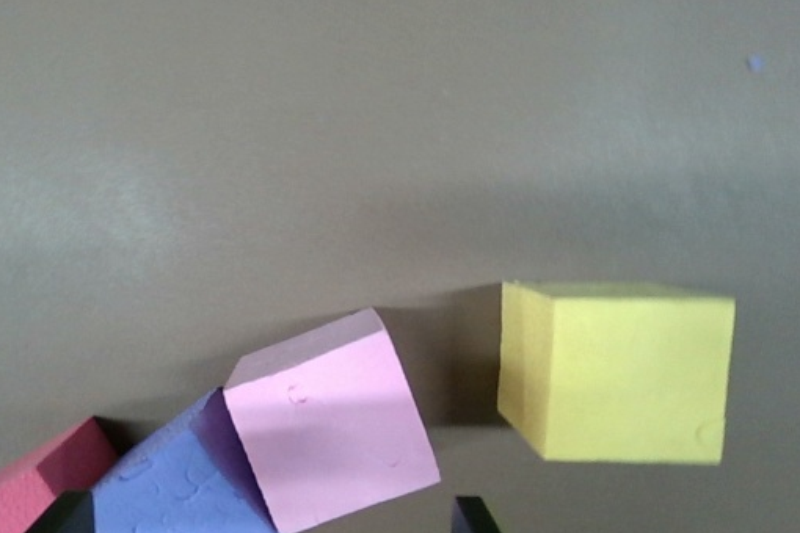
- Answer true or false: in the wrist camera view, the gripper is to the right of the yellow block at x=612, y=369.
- false
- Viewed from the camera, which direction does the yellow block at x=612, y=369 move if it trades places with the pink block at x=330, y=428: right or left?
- left
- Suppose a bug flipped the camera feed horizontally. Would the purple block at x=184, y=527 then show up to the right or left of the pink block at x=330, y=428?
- right
